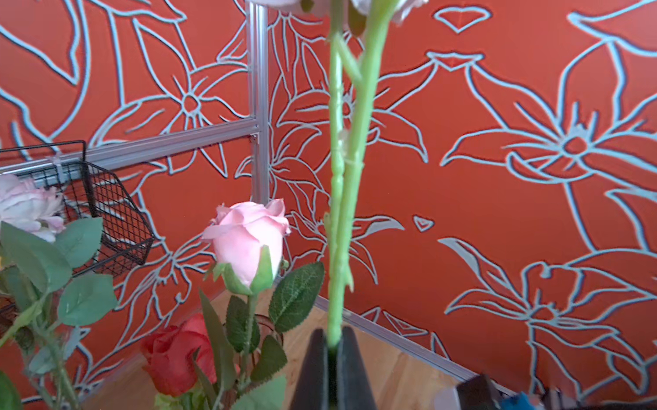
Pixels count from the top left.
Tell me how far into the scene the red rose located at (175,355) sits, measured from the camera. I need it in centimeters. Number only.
24.1
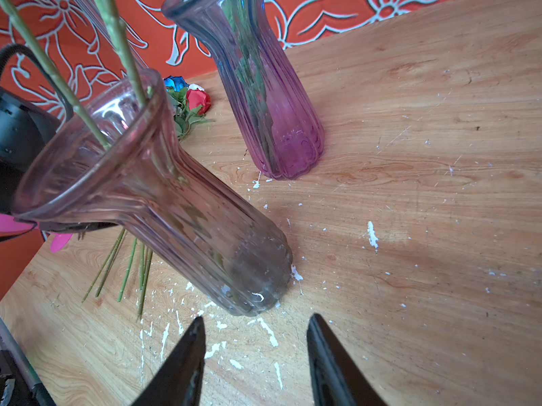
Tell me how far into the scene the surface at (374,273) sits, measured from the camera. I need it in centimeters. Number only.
23.2
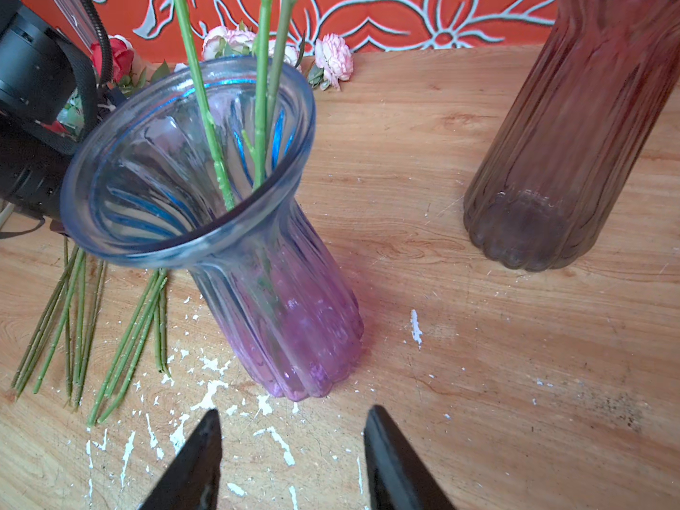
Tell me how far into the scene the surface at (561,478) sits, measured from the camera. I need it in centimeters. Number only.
23.5
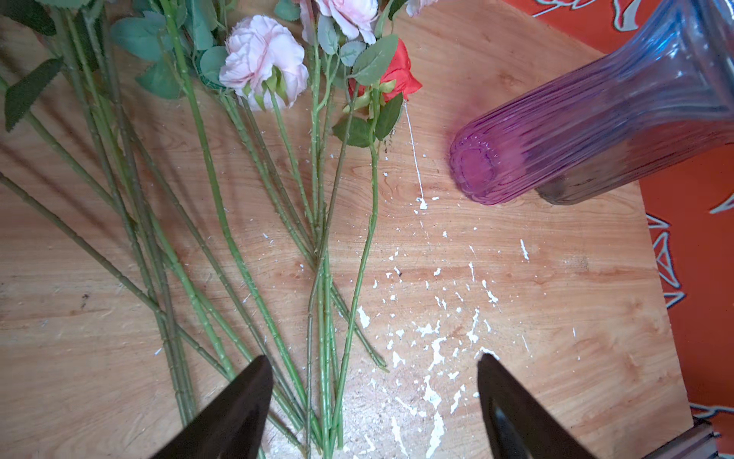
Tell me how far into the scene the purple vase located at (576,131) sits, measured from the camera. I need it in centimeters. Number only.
22.8
